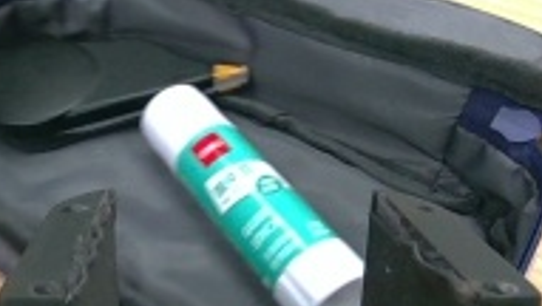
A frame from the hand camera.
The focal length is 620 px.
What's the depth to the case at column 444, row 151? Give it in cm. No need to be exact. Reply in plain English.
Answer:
Along the camera's viewing axis, the case at column 444, row 151 is 21 centimetres out.
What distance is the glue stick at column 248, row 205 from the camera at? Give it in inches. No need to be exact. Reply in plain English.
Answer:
The distance between the lens and the glue stick at column 248, row 205 is 7 inches.
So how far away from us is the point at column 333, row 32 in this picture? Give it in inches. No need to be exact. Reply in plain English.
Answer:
The point at column 333, row 32 has a depth from the camera of 8 inches.
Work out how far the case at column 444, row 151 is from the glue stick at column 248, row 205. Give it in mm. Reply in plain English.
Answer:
The straight-line distance between the case at column 444, row 151 and the glue stick at column 248, row 205 is 72 millimetres.
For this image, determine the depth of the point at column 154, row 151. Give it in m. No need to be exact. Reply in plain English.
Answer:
The estimated depth of the point at column 154, row 151 from the camera is 0.23 metres.
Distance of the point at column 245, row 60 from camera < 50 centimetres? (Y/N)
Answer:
Y
